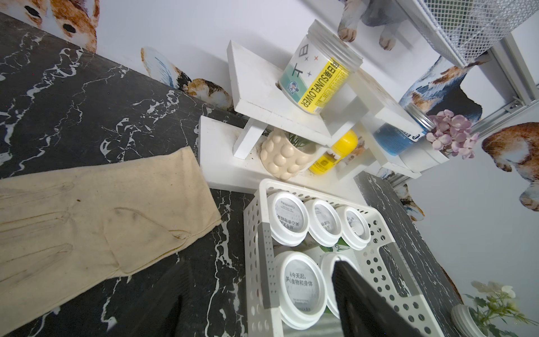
Operator: fingertips to the white perforated basket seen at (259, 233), forward component along the tool axis only?
[a] 71 mm [b] 267 mm [c] 172 mm [d] 110 mm
Robot: [d] 110 mm
Operator: does the gripper need to shift right to line up with the beige glove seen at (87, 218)
[a] Yes [b] No
Robot: [b] No
Operator: Along the viewing direction, how far away is the beige glove?
[a] 120 mm [b] 75 mm [c] 193 mm
Robot: [c] 193 mm
Operator: Is the white perforated basket on the gripper's line, within 40 mm?
[a] No [b] Yes
Robot: [a] No
